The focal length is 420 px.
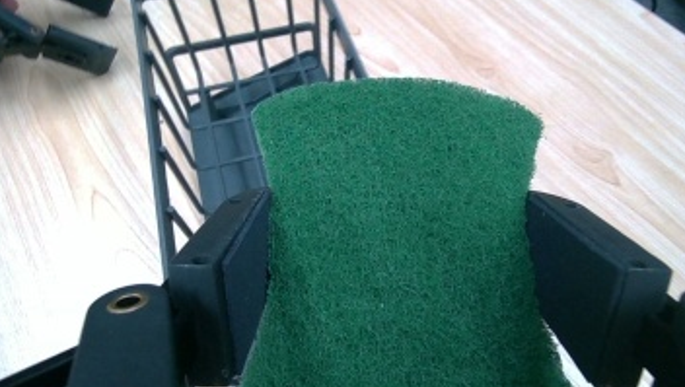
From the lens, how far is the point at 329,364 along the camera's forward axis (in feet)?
0.27

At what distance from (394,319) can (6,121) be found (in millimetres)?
324

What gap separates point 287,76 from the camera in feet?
0.86

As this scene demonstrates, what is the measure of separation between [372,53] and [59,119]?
22.6 centimetres

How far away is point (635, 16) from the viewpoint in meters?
0.36

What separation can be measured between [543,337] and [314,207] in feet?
0.18

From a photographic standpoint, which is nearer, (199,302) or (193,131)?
(199,302)

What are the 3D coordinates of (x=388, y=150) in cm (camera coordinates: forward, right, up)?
(9.5, 1.0, 1.0)

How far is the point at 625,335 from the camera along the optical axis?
6.7cm

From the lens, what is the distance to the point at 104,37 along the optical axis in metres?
0.34

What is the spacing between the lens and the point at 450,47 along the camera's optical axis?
1.111 feet

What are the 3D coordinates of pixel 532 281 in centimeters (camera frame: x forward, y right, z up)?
(8.7, 4.0, -1.9)

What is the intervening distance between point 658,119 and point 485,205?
0.991ft

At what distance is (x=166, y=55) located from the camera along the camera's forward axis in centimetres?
24.2

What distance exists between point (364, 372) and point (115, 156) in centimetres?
25.8

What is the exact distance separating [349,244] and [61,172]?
0.849ft

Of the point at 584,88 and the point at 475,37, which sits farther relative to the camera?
the point at 475,37

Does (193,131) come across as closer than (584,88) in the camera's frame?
Yes

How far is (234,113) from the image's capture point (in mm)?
268

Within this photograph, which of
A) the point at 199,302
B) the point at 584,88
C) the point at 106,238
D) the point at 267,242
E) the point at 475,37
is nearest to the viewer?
the point at 199,302

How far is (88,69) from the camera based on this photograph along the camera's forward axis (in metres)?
0.30

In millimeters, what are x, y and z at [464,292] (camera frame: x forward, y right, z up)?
(84, 25, -20)

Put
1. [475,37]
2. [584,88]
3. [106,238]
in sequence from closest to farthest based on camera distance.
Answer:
1. [106,238]
2. [584,88]
3. [475,37]
